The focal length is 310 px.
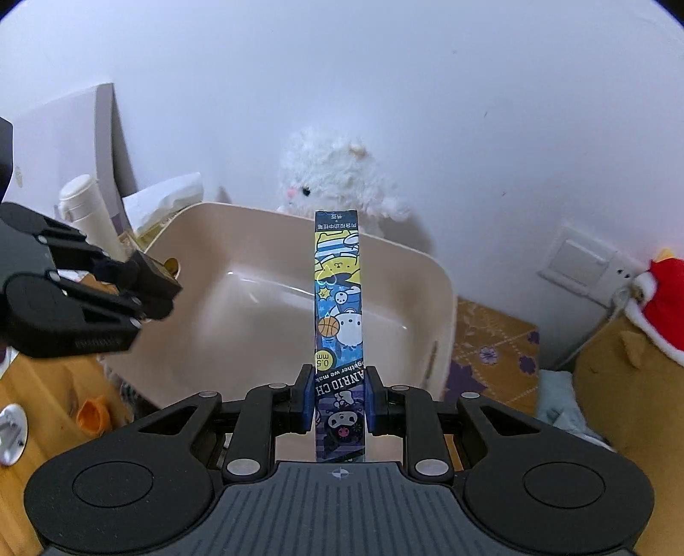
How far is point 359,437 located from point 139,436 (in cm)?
8.2

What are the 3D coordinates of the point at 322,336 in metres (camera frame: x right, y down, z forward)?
(-0.006, 0.013, 0.125)

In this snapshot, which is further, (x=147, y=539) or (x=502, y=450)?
(x=502, y=450)

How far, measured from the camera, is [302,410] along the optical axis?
0.306 feet

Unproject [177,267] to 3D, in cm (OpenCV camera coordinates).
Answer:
(-16.0, -3.5, 29.1)

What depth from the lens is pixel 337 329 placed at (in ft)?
0.413

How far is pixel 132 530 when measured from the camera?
3.3 cm

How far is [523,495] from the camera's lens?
4.3 cm

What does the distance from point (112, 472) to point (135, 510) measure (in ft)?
0.044

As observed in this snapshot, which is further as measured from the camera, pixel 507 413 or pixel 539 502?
pixel 507 413

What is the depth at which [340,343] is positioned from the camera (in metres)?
0.124

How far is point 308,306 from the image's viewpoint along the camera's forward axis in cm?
34.7

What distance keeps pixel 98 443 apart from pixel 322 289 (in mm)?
100

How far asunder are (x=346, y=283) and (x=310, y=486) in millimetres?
90

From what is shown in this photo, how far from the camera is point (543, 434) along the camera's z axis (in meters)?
0.061

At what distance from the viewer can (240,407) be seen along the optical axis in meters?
0.088

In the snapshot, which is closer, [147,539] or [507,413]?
[147,539]

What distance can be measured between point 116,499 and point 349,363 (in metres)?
0.095

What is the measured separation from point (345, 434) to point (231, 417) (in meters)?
0.050

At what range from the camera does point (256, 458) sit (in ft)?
0.199

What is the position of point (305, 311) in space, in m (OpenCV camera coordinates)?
(-0.034, 0.010, 0.345)

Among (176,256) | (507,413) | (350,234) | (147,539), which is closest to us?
(147,539)

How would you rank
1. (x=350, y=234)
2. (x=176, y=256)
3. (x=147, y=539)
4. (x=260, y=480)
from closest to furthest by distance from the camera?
(x=147, y=539) < (x=260, y=480) < (x=350, y=234) < (x=176, y=256)
